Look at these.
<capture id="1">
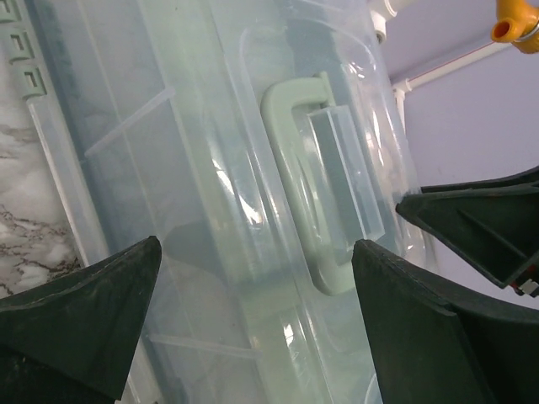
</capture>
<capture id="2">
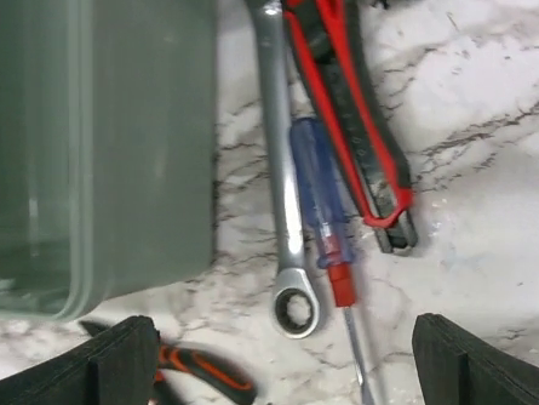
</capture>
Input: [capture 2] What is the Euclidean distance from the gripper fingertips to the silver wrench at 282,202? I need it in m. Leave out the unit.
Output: 0.135
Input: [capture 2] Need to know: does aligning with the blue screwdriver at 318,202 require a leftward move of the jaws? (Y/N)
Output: N.
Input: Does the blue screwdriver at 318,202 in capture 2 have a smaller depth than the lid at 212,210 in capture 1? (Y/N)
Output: N.
